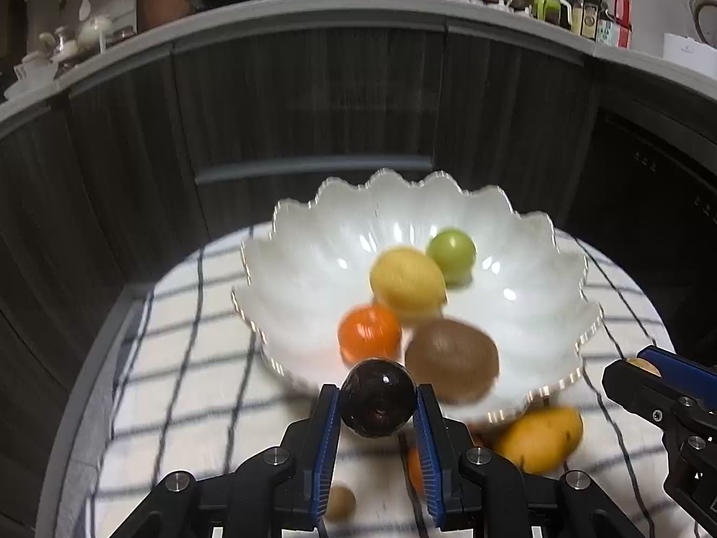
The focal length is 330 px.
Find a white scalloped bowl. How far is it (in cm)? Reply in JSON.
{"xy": [309, 272], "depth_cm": 30.6}
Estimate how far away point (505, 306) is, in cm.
29.7
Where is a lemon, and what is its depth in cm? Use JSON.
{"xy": [408, 282], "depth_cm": 24.9}
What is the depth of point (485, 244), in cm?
33.6
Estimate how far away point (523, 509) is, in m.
0.06
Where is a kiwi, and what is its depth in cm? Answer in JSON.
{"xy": [450, 356], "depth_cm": 20.2}
